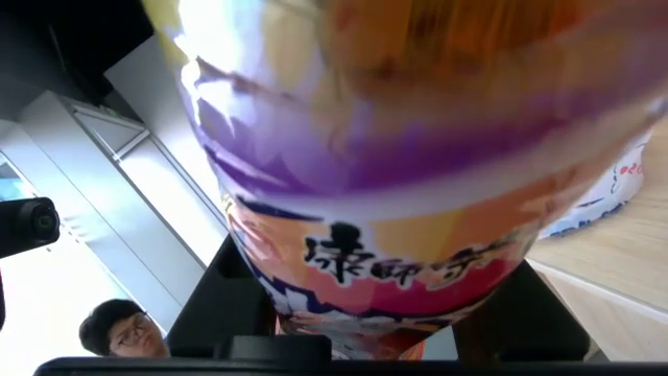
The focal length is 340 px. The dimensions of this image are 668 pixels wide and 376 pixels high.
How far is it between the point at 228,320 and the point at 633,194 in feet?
1.723

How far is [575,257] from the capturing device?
419 millimetres

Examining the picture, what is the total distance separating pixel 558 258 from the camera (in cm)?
43.8

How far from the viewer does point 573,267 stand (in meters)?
0.409

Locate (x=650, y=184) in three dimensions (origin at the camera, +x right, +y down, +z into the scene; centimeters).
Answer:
(39.2, -0.7, 42.8)

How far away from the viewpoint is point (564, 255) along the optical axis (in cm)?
43.7

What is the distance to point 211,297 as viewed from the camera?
77mm

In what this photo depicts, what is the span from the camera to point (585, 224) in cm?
44.8

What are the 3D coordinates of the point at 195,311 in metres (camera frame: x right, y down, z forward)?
(-0.030, 0.026, 0.074)

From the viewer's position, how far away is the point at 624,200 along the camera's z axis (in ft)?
1.394

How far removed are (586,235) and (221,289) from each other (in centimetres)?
49.6

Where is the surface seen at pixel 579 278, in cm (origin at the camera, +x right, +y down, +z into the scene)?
(28.0, 10.1, 39.4)

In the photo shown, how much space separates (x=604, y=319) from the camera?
42.8cm

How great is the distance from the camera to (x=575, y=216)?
17.41 inches
